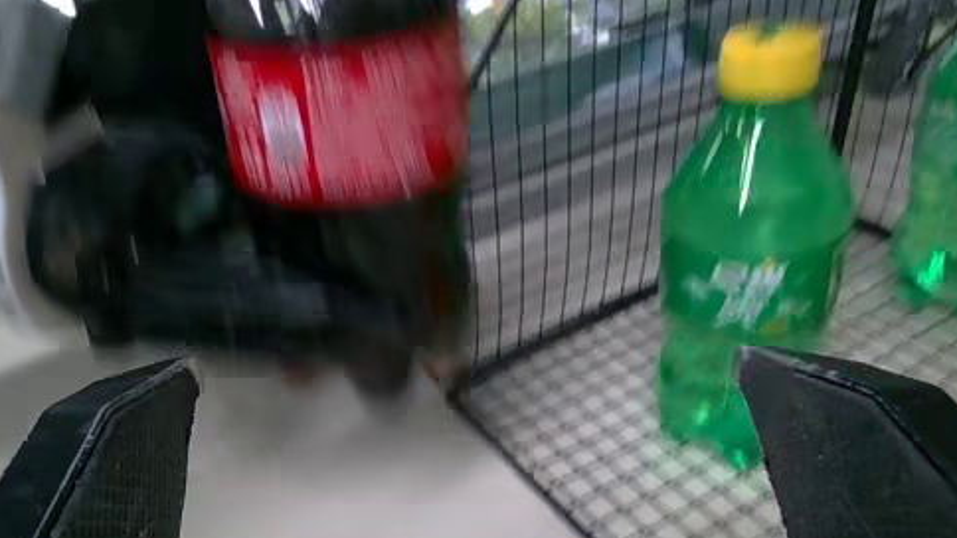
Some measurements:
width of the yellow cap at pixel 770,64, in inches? ~1.2 in
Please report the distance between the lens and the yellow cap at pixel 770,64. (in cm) ~23.0 cm
